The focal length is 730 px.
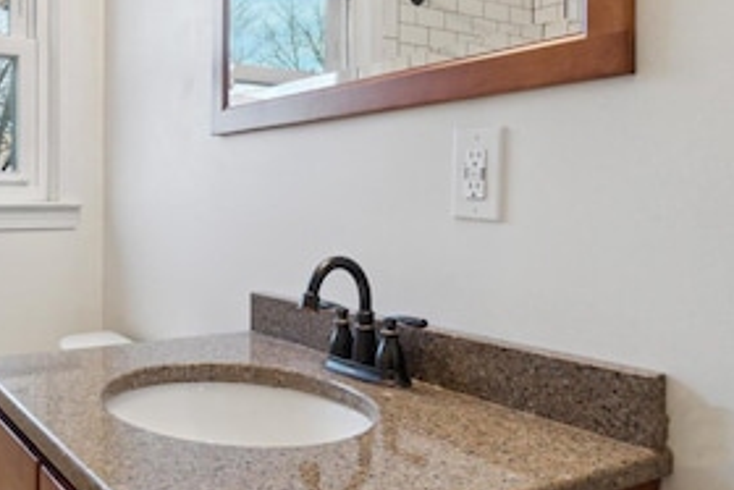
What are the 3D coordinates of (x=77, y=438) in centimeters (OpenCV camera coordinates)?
(-32, 21, 77)

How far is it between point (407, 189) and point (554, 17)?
33cm

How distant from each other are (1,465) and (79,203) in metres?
1.19

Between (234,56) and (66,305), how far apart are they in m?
1.00

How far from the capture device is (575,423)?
0.93m

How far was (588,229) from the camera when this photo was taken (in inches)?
36.8

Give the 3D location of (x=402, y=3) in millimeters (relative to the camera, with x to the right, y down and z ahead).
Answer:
(47, -378, 1156)

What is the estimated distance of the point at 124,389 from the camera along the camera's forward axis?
1050 millimetres

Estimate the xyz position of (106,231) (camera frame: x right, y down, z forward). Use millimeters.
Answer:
(-779, -39, 2072)

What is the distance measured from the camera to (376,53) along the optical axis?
120cm

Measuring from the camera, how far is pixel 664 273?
0.87 meters

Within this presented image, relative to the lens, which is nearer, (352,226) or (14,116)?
(352,226)

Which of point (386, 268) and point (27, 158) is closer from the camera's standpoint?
point (386, 268)

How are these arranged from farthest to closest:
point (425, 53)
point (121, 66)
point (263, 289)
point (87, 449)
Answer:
point (121, 66)
point (263, 289)
point (425, 53)
point (87, 449)

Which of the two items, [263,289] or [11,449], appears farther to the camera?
[263,289]

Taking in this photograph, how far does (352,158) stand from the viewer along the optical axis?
4.04ft

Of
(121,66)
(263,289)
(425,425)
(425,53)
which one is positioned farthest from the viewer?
(121,66)

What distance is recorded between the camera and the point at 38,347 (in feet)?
6.49

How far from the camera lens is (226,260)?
155 cm

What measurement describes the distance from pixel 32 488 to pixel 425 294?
23.7 inches

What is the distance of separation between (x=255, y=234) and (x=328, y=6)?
468 mm

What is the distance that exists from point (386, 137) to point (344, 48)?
200mm

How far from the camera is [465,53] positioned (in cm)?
105
